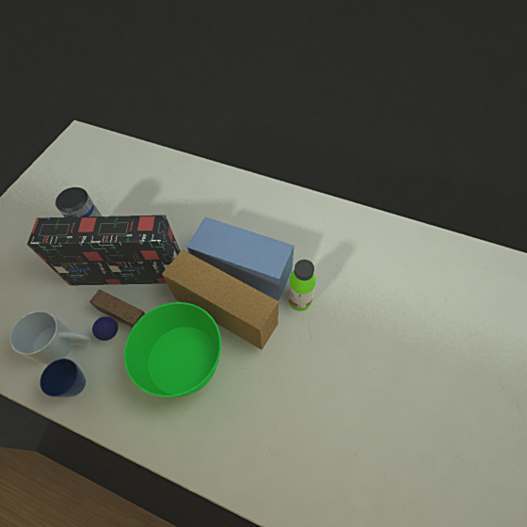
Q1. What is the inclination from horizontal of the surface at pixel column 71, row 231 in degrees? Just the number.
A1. 0

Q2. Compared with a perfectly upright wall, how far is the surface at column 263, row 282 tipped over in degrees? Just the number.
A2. 0

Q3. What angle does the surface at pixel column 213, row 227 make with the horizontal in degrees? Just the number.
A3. 0

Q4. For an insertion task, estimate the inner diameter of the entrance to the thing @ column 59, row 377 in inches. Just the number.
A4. 2

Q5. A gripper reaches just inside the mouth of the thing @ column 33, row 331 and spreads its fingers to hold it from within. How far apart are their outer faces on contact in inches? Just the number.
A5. 3

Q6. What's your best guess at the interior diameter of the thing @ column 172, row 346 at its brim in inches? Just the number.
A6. 5

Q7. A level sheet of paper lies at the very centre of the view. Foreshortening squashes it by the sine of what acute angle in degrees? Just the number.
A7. 60

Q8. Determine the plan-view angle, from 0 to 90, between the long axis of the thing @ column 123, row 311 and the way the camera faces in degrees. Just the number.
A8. 61

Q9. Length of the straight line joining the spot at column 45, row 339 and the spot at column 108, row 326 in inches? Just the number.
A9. 5

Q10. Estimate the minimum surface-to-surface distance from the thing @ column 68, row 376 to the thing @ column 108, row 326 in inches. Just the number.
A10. 2

